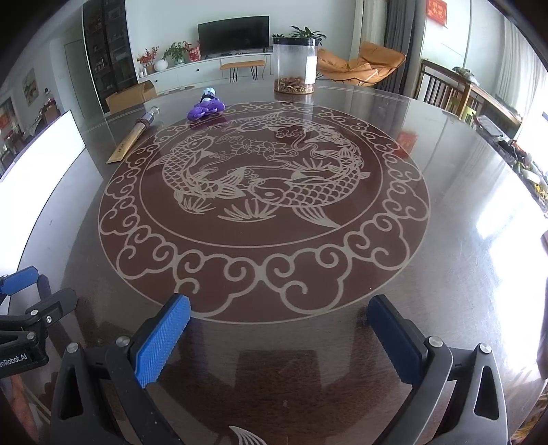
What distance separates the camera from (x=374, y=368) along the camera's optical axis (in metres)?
0.091

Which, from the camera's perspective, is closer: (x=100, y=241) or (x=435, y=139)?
(x=100, y=241)

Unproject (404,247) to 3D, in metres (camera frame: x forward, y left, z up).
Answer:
(0.138, -0.095, -0.009)

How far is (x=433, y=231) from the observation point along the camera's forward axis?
147mm

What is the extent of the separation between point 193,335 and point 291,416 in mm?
71

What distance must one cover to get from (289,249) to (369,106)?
0.354m

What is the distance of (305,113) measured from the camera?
277 millimetres

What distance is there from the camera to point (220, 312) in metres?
0.113

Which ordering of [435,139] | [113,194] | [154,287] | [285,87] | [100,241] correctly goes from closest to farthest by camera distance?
[154,287], [100,241], [113,194], [435,139], [285,87]

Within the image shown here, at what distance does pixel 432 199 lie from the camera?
0.171 m

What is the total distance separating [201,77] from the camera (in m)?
2.052

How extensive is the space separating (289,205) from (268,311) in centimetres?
8.3

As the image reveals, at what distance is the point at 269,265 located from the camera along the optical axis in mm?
132

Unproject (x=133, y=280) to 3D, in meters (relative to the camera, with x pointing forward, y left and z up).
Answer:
(0.123, 0.102, -0.032)

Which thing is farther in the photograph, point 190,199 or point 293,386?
point 190,199

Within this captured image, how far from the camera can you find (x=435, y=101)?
4.574 feet

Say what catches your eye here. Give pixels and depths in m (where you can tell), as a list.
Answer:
- orange lounge chair [360,65]: 1.285 m
- clear jar [295,65]

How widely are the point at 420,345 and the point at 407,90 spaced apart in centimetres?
278.1
